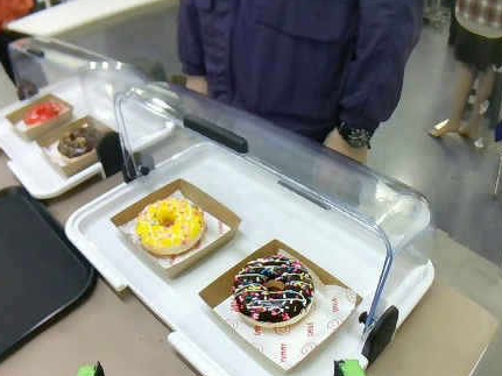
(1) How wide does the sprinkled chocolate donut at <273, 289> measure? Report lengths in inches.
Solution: About 3.6 inches
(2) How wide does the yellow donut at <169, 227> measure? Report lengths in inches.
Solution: About 3.8 inches
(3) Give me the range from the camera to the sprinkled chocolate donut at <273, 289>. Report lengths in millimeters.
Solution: About 469 millimeters
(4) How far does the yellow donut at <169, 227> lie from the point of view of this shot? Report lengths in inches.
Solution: About 22.0 inches
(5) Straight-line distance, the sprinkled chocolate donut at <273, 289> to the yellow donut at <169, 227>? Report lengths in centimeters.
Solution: About 17.7 centimeters
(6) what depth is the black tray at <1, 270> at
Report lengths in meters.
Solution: About 0.561 meters
